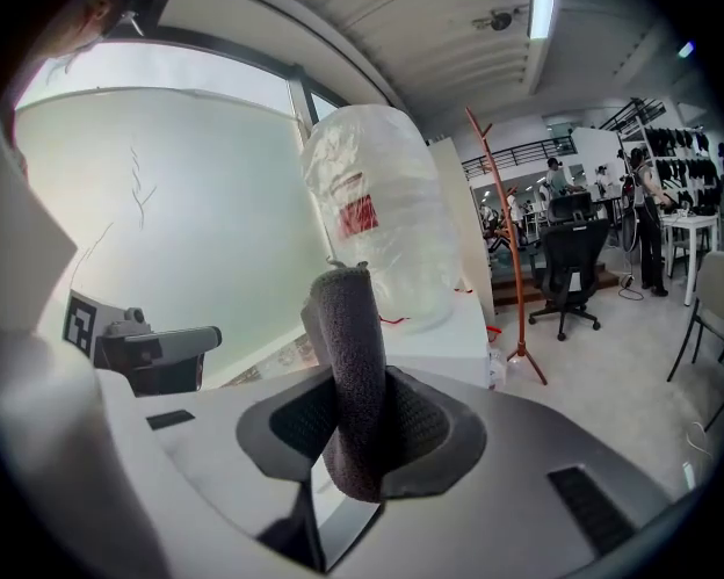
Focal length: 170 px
| depth reading for the grey cloth near (348,337) (centimetres) | 8.7 |
| camera depth of the spot at (507,340) (centimetres) | 129.9 |
| excess range of the spot at (444,171) relative to the spot at (362,125) (centimetres) | 103.7 |
